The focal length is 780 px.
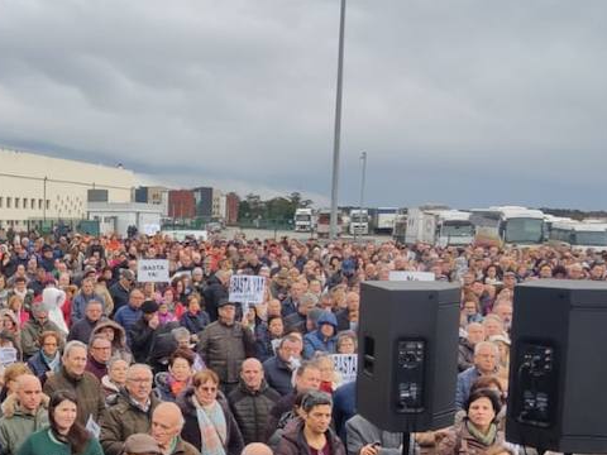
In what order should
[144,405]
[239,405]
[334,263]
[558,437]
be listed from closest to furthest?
[558,437] < [144,405] < [239,405] < [334,263]

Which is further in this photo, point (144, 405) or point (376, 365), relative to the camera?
point (144, 405)

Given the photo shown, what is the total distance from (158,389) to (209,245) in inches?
746

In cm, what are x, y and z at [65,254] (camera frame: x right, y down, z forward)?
(-779, 85, 2489)

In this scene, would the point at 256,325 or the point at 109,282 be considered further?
the point at 109,282

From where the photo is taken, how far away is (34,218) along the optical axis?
75.2m

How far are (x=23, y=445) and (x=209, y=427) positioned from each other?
1682 millimetres

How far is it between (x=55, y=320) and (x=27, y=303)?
7.68 feet

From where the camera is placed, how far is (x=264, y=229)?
79802 mm

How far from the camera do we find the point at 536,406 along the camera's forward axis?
471 cm

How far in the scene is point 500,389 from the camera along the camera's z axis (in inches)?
265

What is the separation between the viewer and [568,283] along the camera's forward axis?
484 centimetres

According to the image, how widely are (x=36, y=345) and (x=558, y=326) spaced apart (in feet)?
22.3

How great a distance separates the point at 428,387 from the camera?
4.85 metres

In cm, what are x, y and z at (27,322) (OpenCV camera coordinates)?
(-376, 130, 1021)

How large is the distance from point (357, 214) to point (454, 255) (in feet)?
142

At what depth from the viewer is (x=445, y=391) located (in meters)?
4.94

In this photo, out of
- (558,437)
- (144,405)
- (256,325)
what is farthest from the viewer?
(256,325)

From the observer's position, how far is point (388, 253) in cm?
2673

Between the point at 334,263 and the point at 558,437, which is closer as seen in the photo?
the point at 558,437

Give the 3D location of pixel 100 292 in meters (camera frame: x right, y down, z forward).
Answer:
(-3.30, 1.06, 12.48)

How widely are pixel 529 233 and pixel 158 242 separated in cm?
1824

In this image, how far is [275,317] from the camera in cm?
1151
